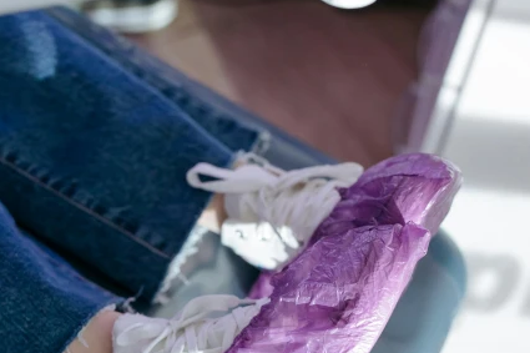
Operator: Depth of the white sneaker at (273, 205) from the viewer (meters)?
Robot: 1.21
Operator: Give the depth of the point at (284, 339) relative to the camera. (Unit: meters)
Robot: 1.04
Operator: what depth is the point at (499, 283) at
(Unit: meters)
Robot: 1.56
